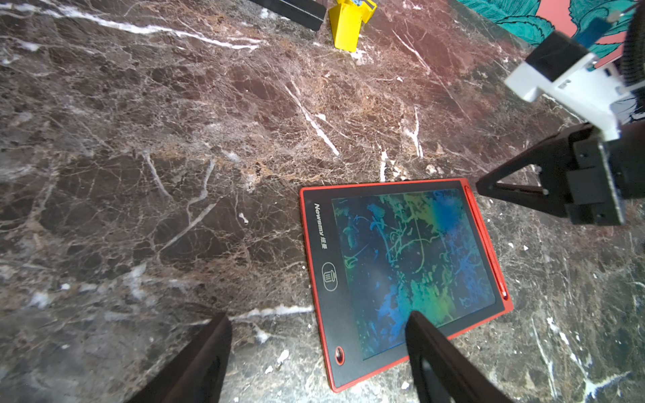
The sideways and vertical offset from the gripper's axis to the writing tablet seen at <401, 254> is 7.9 cm to the right and 5.3 cm down.
